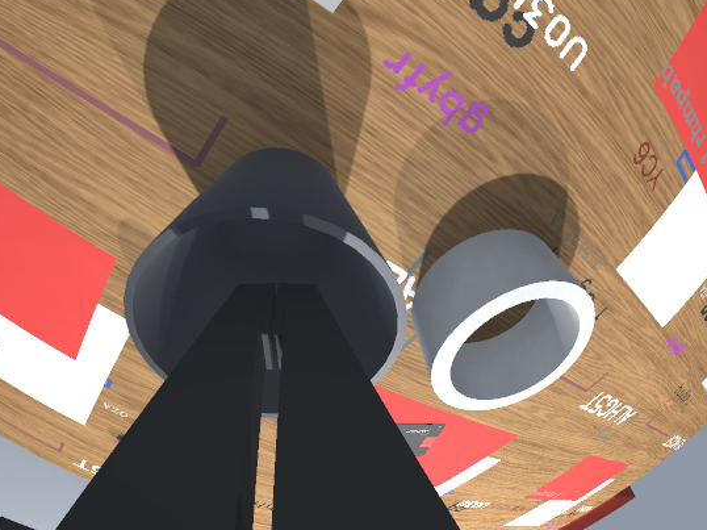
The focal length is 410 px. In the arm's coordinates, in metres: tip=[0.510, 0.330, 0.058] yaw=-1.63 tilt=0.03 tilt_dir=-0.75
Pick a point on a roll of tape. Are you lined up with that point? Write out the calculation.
Roll of tape: at (484, 292)
Spot straight below the gripper: (287, 181)
Gap right in the picture ≈ 0.089 m
Gap up in the picture ≈ -0.040 m
Picture right, in the arm's axes = (cos(yaw), sin(yaw)) = (cos(-1.63), sin(-1.63)) = (-0.059, -0.998)
Picture up, in the arm's axes = (-sin(yaw), cos(yaw)) = (0.998, -0.059)
Move = gap right × picture right + gap up × picture up = 0.089 × (-0.059, -0.998) + (-0.040) × (0.998, -0.059) = (-0.045, -0.086) m
Goal = tip + move = (0.510, 0.330) + (-0.045, -0.086) = (0.465, 0.244) m
Length of the move = √((-0.045)² + (-0.086)²) = 0.097 m
Lined up (within 0.02 m)? 0.097 ≥ 0.02, so no
